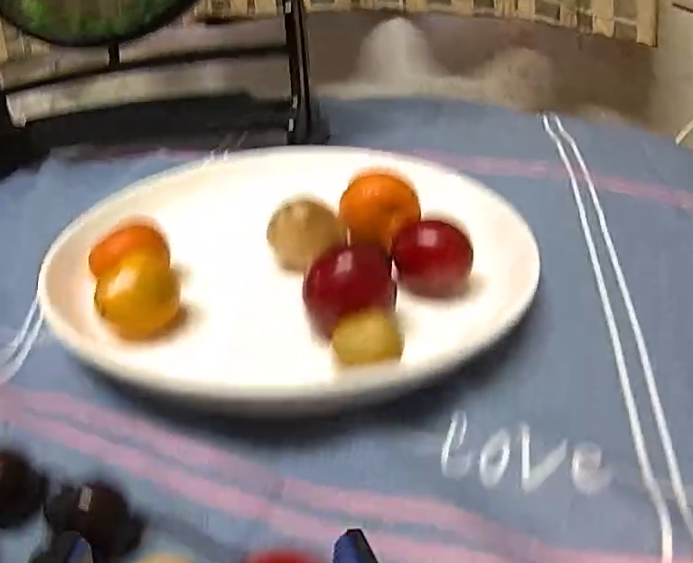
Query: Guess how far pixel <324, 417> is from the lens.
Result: 211 millimeters
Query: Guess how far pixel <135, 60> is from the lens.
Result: 454 millimeters
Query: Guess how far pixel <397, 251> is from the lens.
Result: 269 millimeters
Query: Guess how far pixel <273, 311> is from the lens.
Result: 269 millimeters
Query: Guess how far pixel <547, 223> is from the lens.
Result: 343 millimeters
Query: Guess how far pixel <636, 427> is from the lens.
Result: 198 millimeters
